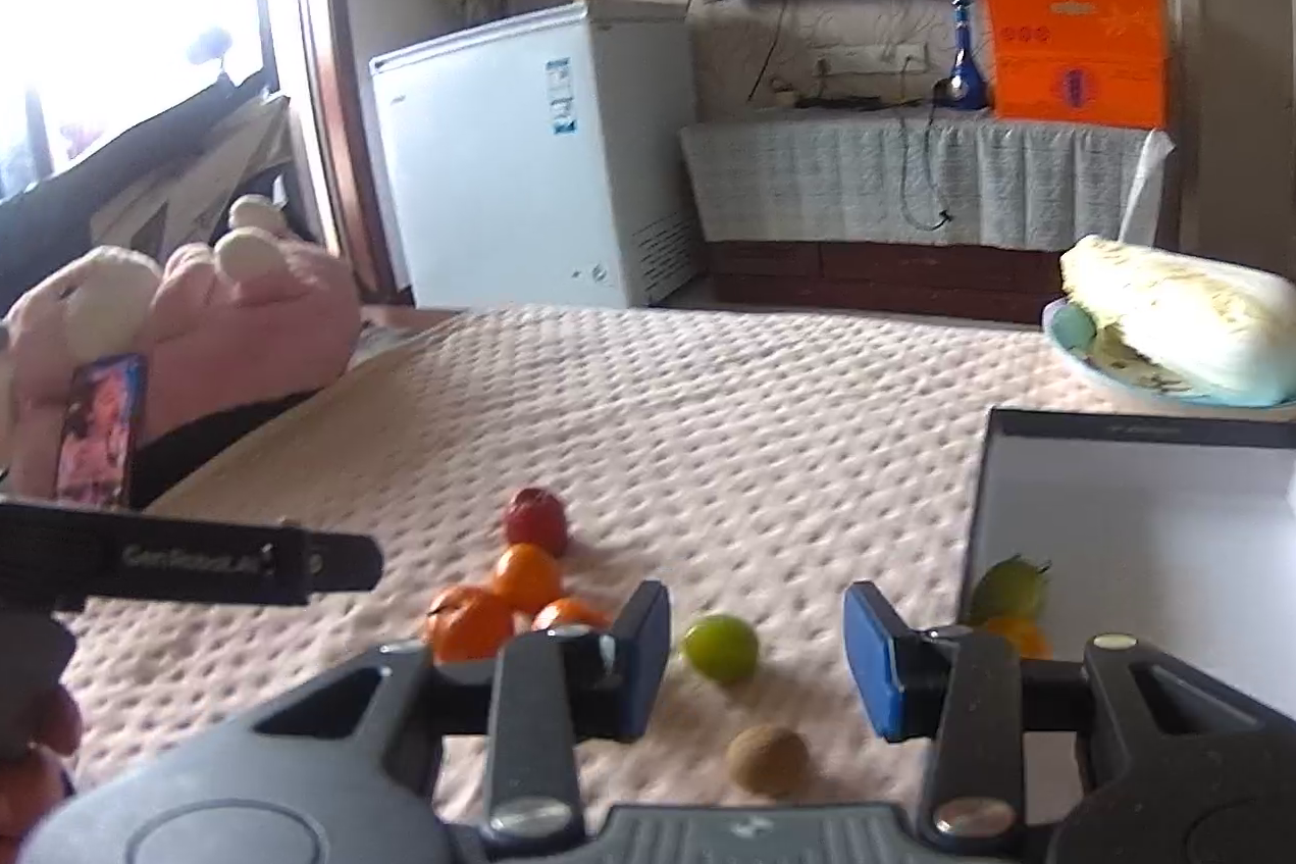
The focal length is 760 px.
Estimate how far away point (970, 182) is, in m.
1.670
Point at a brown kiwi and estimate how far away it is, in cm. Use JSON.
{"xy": [767, 759], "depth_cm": 22.0}
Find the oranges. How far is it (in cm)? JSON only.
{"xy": [525, 578], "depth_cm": 31.0}
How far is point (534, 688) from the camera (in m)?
0.077
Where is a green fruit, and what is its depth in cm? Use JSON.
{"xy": [1012, 589], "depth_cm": 26.8}
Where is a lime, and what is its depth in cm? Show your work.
Location: (719, 647)
Edges: (687, 630), (759, 666)
Size in pixels = √((759 − 687)² + (666 − 630)²) = 80 px
True size ≈ 3.0 cm
Depth = focal length × true size / size in pixels = 760 × 3.0 / 80 = 28.5 cm
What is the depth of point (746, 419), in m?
0.474
